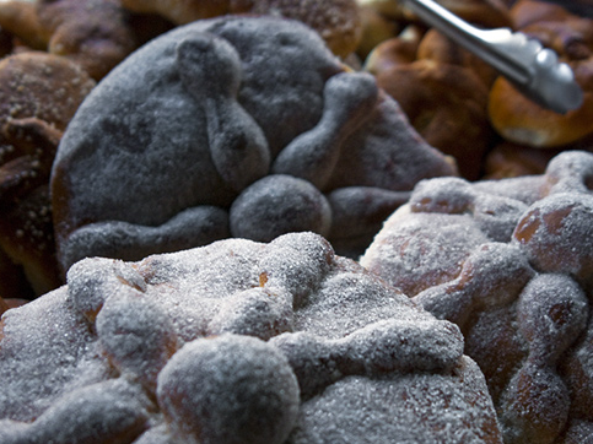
Let me know the depth of the round sugar-coated bread @ (231, 144). No need to be exact.
About 323 millimeters

Report the longest visible dimension of the round sugar-coated bread @ (231, 144). No need to be exact.
About 155 millimeters

